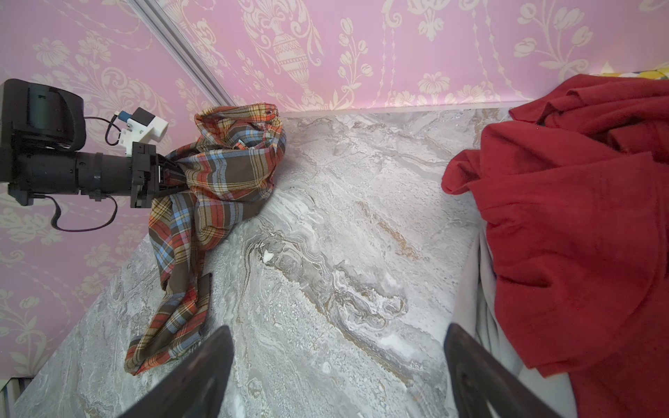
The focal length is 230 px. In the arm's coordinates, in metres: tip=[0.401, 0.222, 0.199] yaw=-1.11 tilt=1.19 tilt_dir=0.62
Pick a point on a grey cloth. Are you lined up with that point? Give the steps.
Grey cloth: pixel (475, 301)
Where the gripper would land if lowered straight down: (405, 378)
Gap right in the picture ≈ 0.079 m
Gap up in the picture ≈ 0.053 m
Picture right, in the arm's axes = (cos(yaw), sin(yaw)) = (cos(-1.11), sin(-1.11)) = (0.445, -0.896)
Picture up, in the arm's axes = (-sin(yaw), cos(yaw)) = (0.896, 0.445)
Move = gap right × picture right + gap up × picture up = 0.079 × (0.445, -0.896) + 0.053 × (0.896, 0.445) = (0.083, -0.047) m
Goal = tip + move = (0.401, 0.222) + (0.083, -0.047) = (0.484, 0.175) m
Distance to move = √(0.083² + (-0.047)²) = 0.095 m
Lined up (within 0.02 m)? 0.095 ≥ 0.02, so no
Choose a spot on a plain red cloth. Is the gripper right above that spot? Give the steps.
Plain red cloth: pixel (568, 183)
Where the gripper would land if lowered straight down: (405, 378)
Gap right in the picture ≈ 0.155 m
Gap up in the picture ≈ 0.099 m
Picture right, in the arm's axes = (cos(yaw), sin(yaw)) = (cos(-1.11), sin(-1.11)) = (0.445, -0.896)
Picture up, in the arm's axes = (-sin(yaw), cos(yaw)) = (0.896, 0.445)
Move = gap right × picture right + gap up × picture up = 0.155 × (0.445, -0.896) + 0.099 × (0.896, 0.445) = (0.158, -0.095) m
Goal = tip + move = (0.401, 0.222) + (0.158, -0.095) = (0.559, 0.127) m
Distance to move = √(0.158² + (-0.095)²) = 0.184 m
Lined up (within 0.02 m)? 0.184 ≥ 0.02, so no
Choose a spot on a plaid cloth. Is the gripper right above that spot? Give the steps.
Plaid cloth: pixel (228, 164)
Where the gripper would land if lowered straight down: (405, 378)
Gap right in the picture ≈ -0.214 m
Gap up in the picture ≈ 0.267 m
Picture right, in the arm's axes = (cos(yaw), sin(yaw)) = (cos(-1.11), sin(-1.11)) = (0.445, -0.896)
Picture up, in the arm's axes = (-sin(yaw), cos(yaw)) = (0.896, 0.445)
Move = gap right × picture right + gap up × picture up = -0.214 × (0.445, -0.896) + 0.267 × (0.896, 0.445) = (0.144, 0.311) m
Goal = tip + move = (0.401, 0.222) + (0.144, 0.311) = (0.545, 0.533) m
Distance to move = √(0.144² + 0.311²) = 0.343 m
Lined up (within 0.02 m)? 0.343 ≥ 0.02, so no
